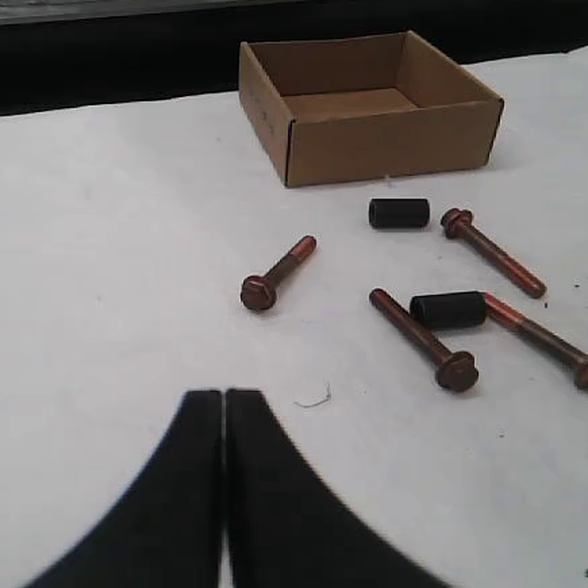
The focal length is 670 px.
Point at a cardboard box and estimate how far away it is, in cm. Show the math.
Location: (333, 127)
Opposite edges: (249, 116), (501, 99)
Span in pixels = √((501 − 249)² + (116 − 99)²) = 253 px
True span ≈ 17.8 cm
Distance from the camera = focal length × true span / span in pixels = 670 × 17.8 / 253 = 47.1 cm
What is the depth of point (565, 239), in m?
0.40
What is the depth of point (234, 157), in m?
0.49
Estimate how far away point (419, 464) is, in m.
0.27
